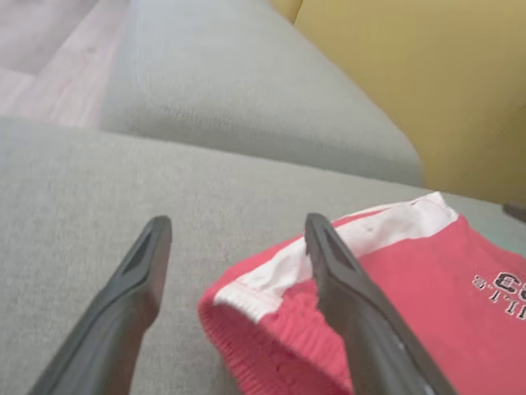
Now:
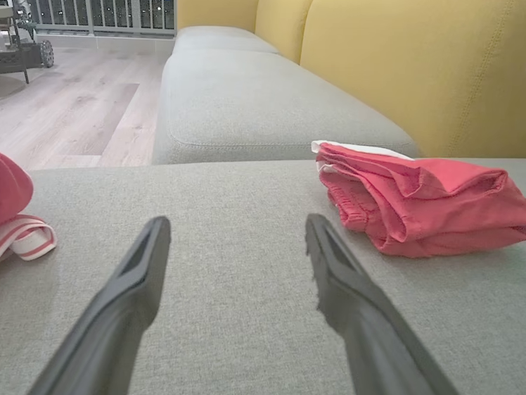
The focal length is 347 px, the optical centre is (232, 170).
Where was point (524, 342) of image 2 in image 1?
out of view
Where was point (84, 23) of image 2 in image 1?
out of view
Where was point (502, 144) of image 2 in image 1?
[510, 188]
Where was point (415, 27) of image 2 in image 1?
[455, 27]
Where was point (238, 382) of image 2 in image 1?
out of view
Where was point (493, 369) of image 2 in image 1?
out of view
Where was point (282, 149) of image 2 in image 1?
[280, 140]
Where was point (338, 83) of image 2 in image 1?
[336, 63]
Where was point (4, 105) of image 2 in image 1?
out of view
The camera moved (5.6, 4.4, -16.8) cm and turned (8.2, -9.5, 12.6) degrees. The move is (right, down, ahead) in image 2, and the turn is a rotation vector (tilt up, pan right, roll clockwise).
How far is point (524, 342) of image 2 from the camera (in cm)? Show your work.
In image 1: out of view, so can't triangulate
Estimated depth ≈ 23.8 cm
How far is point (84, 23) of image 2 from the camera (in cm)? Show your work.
In image 1: out of view, so can't triangulate
Estimated depth ≈ 361.4 cm
